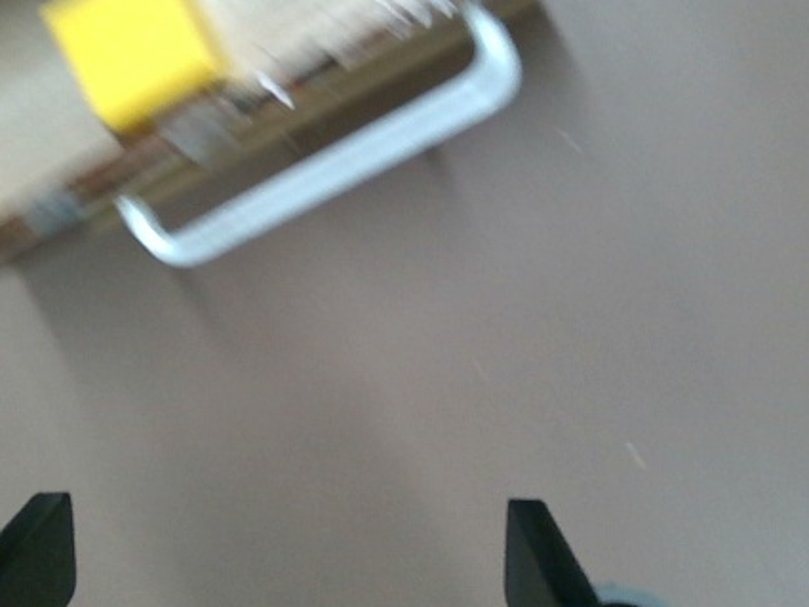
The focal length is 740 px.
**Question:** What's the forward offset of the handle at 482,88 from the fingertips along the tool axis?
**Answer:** 14.1 cm.

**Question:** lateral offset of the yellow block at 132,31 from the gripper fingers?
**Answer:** 6.7 cm left.

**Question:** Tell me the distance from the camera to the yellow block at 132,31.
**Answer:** 27.1 cm.

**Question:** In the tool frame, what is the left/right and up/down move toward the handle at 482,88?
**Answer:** 6.6 cm right, 10.8 cm up.

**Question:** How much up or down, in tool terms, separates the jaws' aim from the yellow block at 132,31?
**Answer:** 12.7 cm up.

